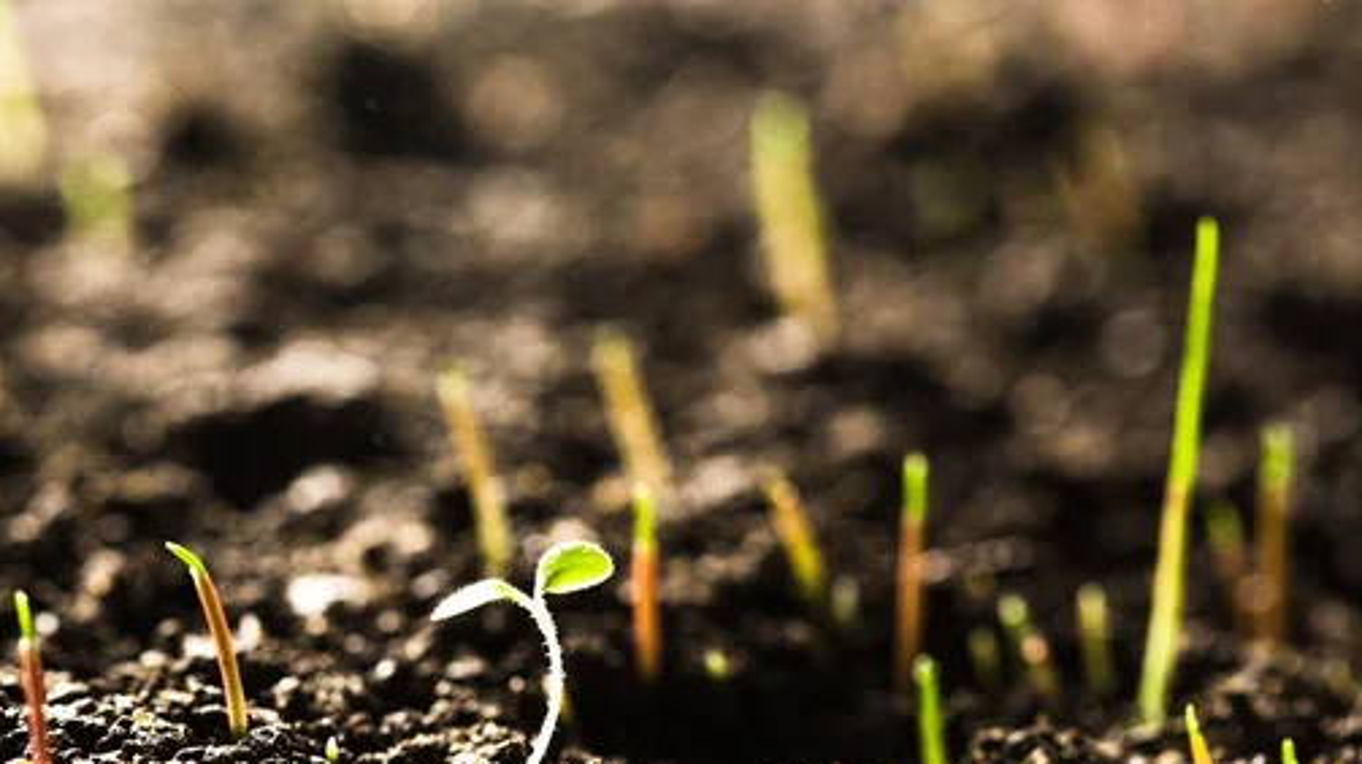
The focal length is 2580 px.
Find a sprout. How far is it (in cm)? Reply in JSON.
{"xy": [1181, 480], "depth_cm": 28.2}
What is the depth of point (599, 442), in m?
0.336
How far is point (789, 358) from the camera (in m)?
0.360
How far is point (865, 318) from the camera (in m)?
0.374
